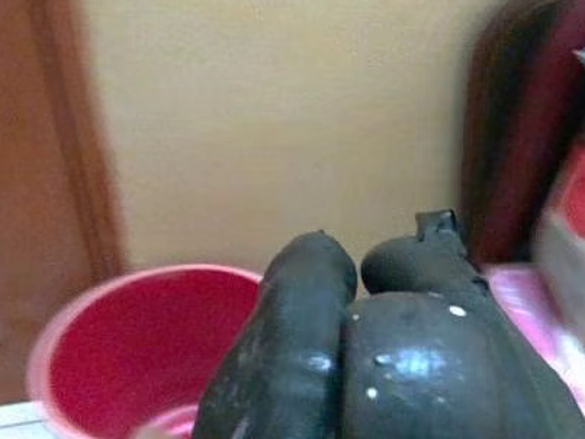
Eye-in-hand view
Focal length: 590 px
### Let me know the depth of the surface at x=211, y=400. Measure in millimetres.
Somewhere near 66 millimetres.

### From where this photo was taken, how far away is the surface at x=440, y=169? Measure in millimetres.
The camera is 785 millimetres from the surface at x=440, y=169.

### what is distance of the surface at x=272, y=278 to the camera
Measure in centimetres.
The surface at x=272, y=278 sits about 7.9 centimetres away.

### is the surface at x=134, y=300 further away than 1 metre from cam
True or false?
false

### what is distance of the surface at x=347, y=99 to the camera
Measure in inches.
Close to 27.6 inches.

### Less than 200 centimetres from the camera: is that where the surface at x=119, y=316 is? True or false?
true

